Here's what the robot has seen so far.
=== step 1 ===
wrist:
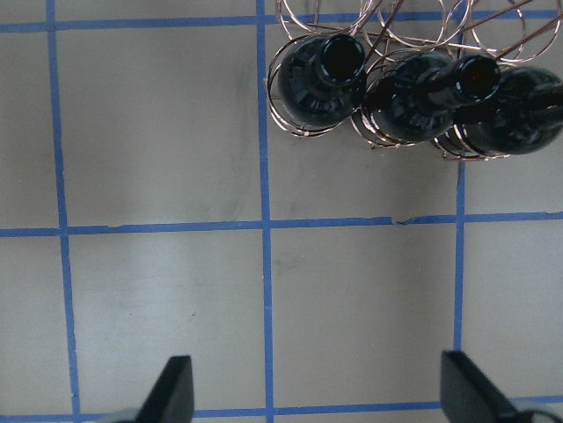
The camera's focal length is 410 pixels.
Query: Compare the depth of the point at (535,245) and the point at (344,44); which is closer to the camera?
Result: the point at (344,44)
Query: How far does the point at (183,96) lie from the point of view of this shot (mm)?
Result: 477 mm
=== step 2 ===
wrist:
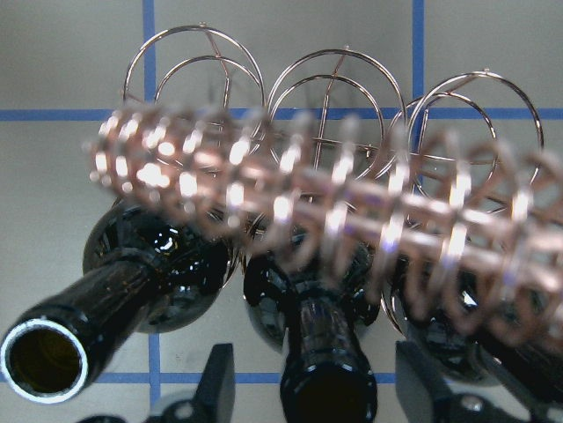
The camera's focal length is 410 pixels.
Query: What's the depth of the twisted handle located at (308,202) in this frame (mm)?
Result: 49 mm
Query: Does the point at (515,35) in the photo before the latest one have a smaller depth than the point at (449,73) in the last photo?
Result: no
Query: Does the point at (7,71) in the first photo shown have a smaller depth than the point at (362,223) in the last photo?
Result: no
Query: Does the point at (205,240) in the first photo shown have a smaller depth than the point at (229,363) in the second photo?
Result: no
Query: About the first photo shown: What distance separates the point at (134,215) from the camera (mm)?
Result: 488 mm
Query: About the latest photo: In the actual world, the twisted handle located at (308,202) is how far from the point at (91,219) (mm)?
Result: 361 mm
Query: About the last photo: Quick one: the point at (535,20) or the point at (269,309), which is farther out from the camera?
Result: the point at (535,20)
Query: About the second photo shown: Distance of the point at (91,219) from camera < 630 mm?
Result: yes
